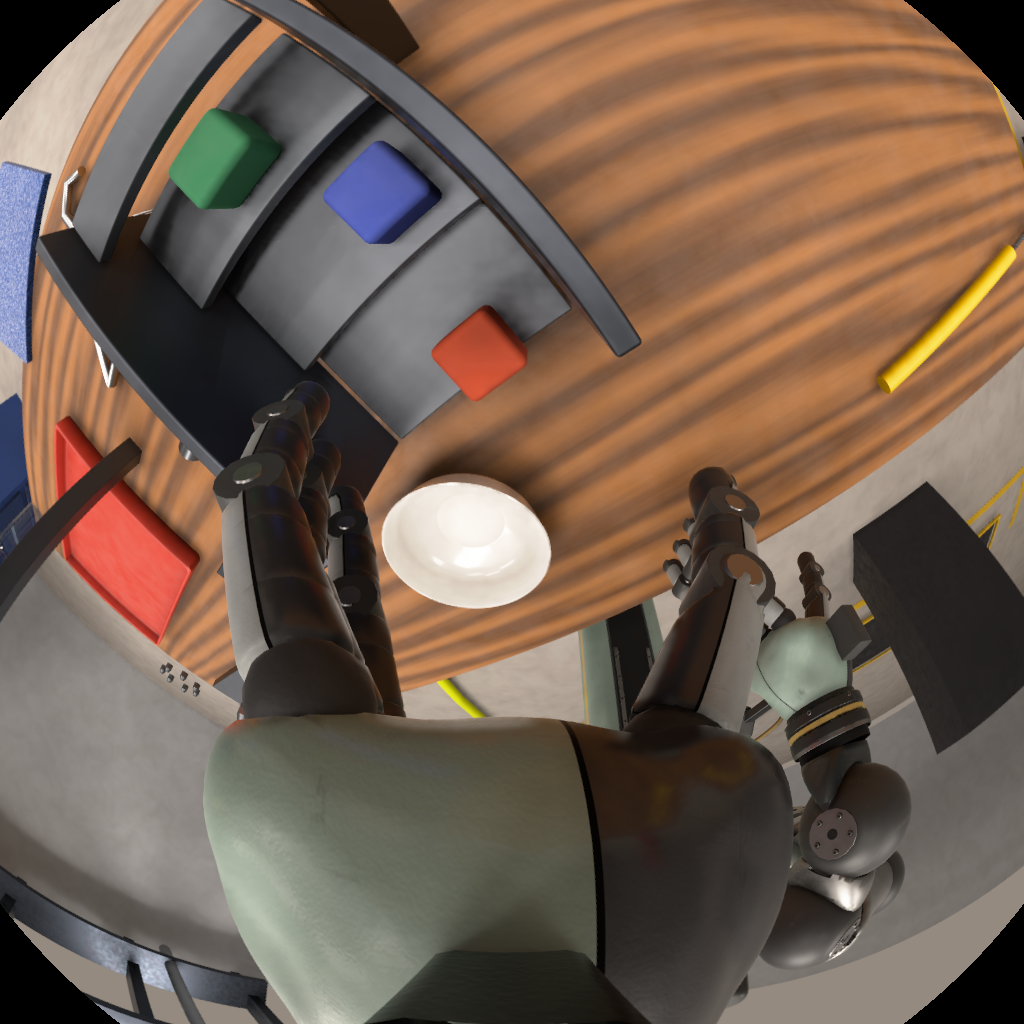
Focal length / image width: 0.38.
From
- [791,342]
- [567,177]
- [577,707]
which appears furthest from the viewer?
[577,707]

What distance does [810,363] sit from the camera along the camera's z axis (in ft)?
0.89

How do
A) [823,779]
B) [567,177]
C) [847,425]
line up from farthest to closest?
[847,425] → [567,177] → [823,779]

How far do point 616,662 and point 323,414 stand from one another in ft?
3.05

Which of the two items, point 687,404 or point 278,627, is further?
point 687,404

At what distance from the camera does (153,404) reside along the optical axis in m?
0.14

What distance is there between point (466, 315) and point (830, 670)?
1.148 feet

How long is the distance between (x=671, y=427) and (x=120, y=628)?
563.5 centimetres

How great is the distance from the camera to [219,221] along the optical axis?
14.8 cm

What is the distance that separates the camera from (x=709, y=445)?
0.34 m

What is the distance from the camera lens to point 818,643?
0.18 metres

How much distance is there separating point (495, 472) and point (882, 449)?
468 millimetres

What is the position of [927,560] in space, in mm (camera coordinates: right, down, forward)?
(1962, 229, 1065)

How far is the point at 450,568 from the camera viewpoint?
1.383 feet

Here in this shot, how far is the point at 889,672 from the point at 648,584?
16.587ft

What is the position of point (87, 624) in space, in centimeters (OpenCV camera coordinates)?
(-639.9, 169.6, 312.4)

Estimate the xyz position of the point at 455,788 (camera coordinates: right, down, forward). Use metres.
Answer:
(-0.005, 0.024, 0.027)

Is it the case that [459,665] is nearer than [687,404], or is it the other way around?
[687,404]

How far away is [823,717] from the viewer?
15.8 centimetres

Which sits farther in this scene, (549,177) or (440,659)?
(440,659)

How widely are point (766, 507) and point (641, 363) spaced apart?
0.758 ft

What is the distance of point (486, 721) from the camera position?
4.0cm

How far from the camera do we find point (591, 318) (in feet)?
0.41
